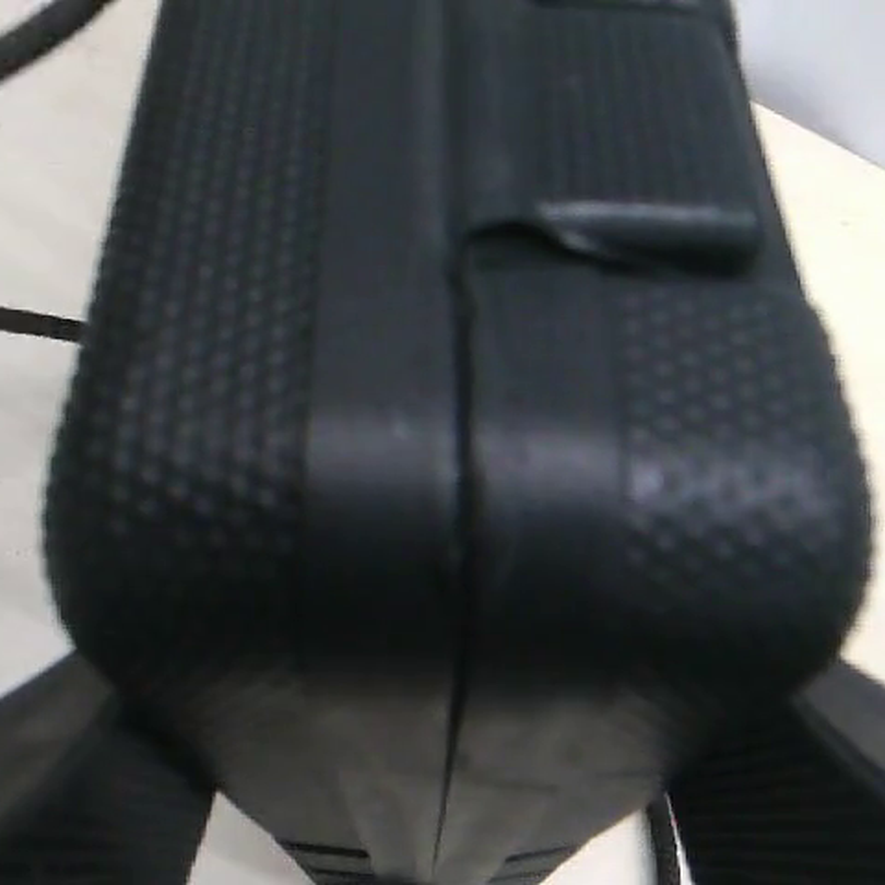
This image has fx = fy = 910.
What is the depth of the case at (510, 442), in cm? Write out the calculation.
True size ≈ 5.2 cm
Opposite edges: (56, 442), (858, 442)
Size in pixels = 858 - 56 = 802 px
Distance = focal length × true size / size in pixels = 910 × 5.2 / 802 = 5.9 cm
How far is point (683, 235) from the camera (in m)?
0.063
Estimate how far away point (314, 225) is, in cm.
6.3
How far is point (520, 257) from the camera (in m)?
0.063
